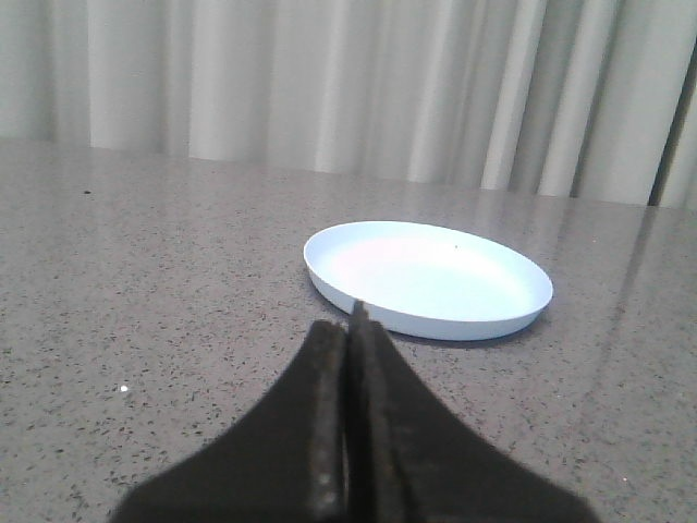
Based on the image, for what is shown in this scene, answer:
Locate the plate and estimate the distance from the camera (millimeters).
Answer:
(427, 278), 426 millimeters

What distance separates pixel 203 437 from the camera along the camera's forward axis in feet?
0.76

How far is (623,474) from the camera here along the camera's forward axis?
23.8 cm

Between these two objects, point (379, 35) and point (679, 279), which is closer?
point (679, 279)

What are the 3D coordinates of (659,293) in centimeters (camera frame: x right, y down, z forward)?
(25.5, 4.6, 44.3)

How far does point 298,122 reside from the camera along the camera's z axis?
2.419 feet

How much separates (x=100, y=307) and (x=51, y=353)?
0.171ft

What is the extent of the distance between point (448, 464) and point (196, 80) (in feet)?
2.35

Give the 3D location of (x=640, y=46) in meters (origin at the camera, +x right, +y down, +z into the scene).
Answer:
(0.387, -0.253, 0.715)

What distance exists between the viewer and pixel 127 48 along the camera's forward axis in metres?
0.70

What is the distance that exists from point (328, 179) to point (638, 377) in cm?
47.4

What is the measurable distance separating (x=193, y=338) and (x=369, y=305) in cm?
10.5

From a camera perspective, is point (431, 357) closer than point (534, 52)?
Yes

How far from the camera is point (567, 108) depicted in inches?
28.64

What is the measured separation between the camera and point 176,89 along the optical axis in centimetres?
72.8

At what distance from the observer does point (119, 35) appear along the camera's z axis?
687mm

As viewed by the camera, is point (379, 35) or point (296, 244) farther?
point (379, 35)

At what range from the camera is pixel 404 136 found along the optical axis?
743mm
